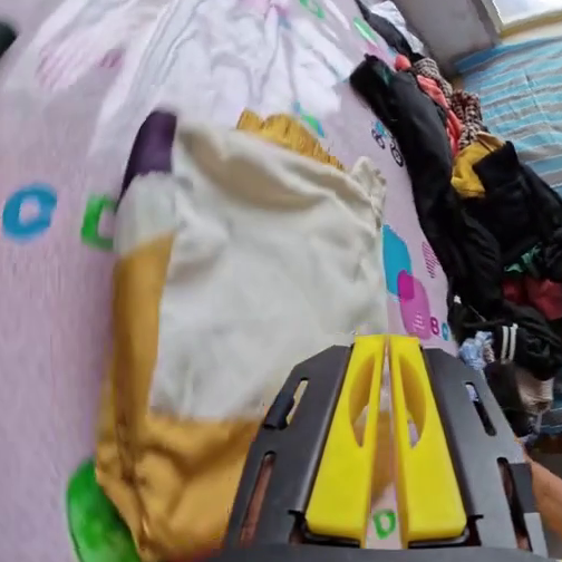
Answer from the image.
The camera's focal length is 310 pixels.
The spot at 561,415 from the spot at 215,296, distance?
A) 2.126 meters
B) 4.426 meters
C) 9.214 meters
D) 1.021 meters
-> A)
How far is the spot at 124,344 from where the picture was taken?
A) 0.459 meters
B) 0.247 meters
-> B)
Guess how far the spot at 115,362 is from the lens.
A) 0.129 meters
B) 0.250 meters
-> B)
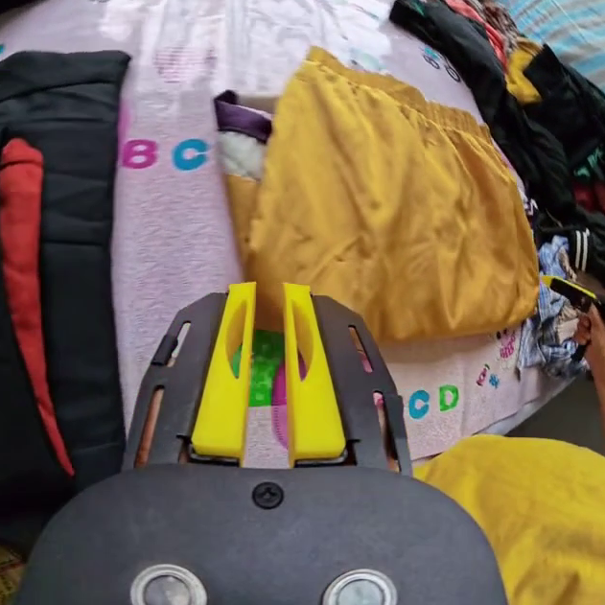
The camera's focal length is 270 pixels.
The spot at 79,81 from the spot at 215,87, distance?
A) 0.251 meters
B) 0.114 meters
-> A)
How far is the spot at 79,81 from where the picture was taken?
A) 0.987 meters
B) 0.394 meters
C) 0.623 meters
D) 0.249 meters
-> D)
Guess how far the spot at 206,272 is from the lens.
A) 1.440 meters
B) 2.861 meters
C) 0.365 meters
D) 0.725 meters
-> C)
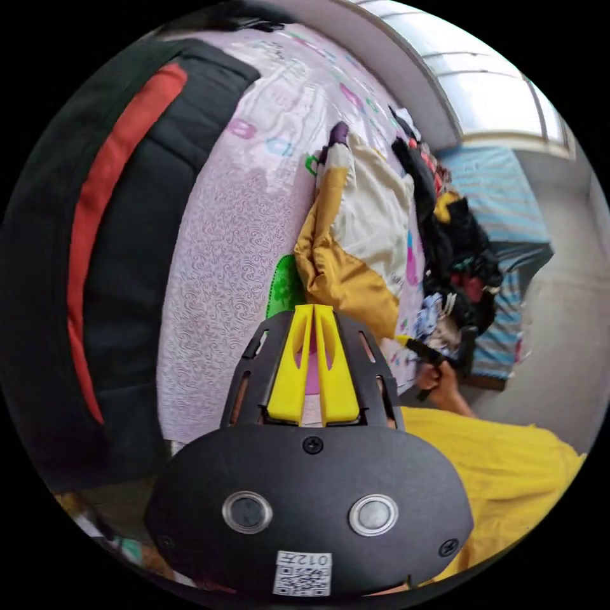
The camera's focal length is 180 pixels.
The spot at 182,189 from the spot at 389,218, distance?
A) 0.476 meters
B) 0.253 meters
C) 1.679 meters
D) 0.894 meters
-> A)
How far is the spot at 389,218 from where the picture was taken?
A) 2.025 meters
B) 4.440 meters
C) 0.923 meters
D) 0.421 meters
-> D)
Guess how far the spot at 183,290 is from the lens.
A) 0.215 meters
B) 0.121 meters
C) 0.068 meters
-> A)
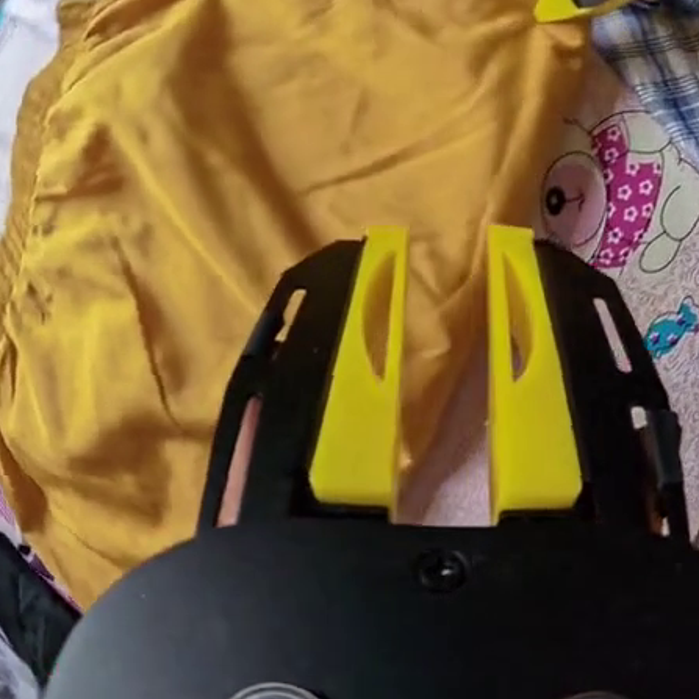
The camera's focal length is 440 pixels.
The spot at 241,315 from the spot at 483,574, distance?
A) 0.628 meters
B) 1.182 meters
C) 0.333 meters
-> C)
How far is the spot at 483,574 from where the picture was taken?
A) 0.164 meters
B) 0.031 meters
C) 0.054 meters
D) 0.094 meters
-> C)
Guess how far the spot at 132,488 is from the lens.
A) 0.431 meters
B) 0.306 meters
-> A)
